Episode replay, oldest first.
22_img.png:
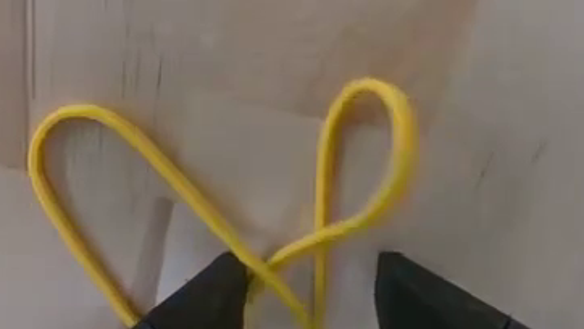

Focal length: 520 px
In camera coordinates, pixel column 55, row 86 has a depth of 9 centimetres.
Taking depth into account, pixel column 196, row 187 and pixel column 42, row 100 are 3 centimetres apart.
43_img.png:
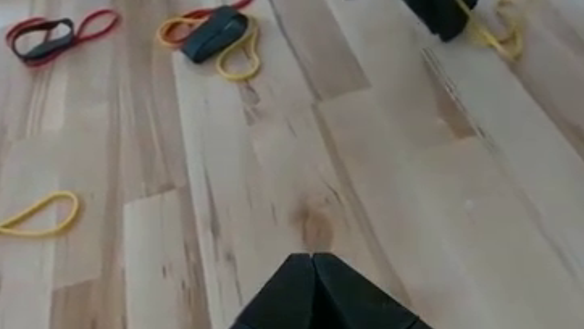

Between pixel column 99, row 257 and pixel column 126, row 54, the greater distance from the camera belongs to pixel column 126, row 54.
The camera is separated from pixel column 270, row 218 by 30 centimetres.
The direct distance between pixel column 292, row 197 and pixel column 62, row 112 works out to 20 centimetres.
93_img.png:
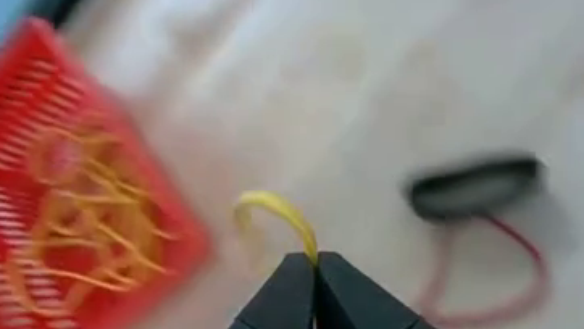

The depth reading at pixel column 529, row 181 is 22 centimetres.
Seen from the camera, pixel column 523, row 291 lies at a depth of 22 centimetres.
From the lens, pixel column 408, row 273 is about 24 centimetres away.
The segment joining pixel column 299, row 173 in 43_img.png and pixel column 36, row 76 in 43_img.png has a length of 25 centimetres.
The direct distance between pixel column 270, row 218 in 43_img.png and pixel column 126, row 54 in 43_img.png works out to 21 centimetres.
